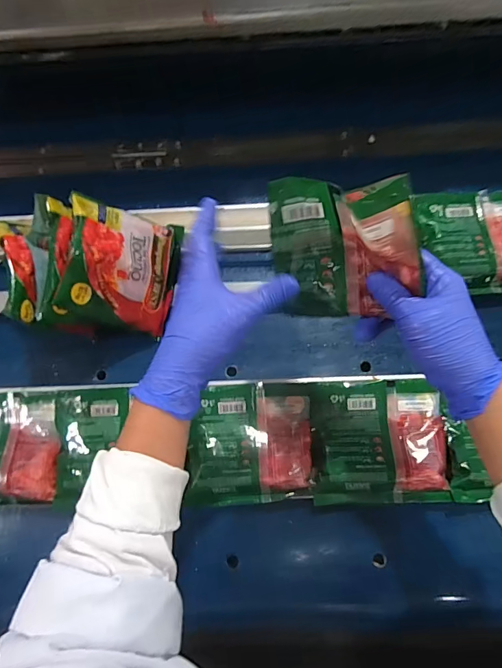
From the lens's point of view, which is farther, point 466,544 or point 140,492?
point 466,544

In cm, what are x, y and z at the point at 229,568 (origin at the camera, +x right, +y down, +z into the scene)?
(-2.4, 26.1, 43.6)

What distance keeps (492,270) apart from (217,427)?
0.368 metres

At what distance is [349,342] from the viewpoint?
51.5 centimetres

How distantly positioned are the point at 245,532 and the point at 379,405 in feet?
0.676

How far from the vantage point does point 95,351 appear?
0.516 m

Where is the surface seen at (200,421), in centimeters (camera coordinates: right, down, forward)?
(-5.7, 10.0, 46.2)

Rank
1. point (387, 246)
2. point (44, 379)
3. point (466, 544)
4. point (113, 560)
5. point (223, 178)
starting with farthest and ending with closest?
point (223, 178), point (44, 379), point (466, 544), point (387, 246), point (113, 560)

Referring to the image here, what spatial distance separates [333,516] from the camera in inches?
17.55

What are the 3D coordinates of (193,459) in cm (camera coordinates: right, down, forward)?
(-6.4, 14.1, 45.0)

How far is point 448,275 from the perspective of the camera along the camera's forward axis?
1.062 feet

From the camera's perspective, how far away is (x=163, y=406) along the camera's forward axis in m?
0.298

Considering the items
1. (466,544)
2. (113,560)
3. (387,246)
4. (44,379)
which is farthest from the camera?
(44,379)

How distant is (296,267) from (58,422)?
0.321 metres

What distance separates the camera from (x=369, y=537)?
44.7 centimetres

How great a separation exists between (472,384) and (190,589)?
0.350m

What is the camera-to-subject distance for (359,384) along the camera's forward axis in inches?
18.30

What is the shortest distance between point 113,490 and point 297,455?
0.221m

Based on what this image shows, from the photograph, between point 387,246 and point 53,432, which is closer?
point 387,246

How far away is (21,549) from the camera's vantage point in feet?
1.498

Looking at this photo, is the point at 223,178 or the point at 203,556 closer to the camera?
the point at 203,556

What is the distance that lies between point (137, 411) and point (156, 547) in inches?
3.83

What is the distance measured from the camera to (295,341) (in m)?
0.519
